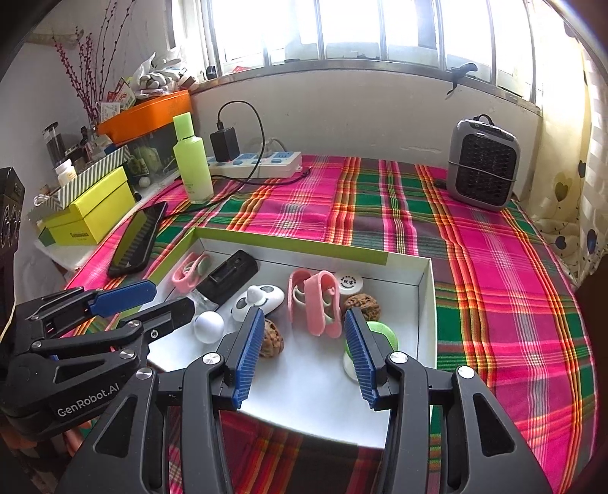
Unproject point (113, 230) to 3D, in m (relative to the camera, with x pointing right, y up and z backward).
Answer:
(-0.364, 0.048, -0.341)

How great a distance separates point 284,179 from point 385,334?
0.327m

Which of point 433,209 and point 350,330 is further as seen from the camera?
point 433,209

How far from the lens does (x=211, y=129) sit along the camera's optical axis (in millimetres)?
561

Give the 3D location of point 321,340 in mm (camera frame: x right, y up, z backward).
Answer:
(15, -65, -170)

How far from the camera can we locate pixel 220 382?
0.070 metres

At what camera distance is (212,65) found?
0.453 m

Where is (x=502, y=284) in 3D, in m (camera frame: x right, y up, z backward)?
(0.214, -0.032, -0.181)

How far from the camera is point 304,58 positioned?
41.2 centimetres

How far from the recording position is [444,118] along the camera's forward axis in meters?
0.391

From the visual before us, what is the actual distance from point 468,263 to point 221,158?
1.504ft

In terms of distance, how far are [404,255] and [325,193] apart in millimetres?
191

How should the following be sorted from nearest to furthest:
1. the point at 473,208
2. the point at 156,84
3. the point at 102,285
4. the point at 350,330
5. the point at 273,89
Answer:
the point at 350,330, the point at 102,285, the point at 473,208, the point at 156,84, the point at 273,89

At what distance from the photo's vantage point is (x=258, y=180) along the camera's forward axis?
1.301 ft

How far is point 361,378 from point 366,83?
0.548 m

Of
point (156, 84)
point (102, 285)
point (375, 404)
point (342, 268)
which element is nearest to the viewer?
point (375, 404)

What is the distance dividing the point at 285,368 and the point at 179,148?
335 millimetres

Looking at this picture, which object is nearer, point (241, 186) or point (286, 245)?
point (286, 245)

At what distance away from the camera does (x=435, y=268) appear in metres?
0.211

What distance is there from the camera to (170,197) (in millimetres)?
408

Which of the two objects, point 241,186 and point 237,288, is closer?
point 237,288

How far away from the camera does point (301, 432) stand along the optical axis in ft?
0.391

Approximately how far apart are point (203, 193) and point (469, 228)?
40.4cm
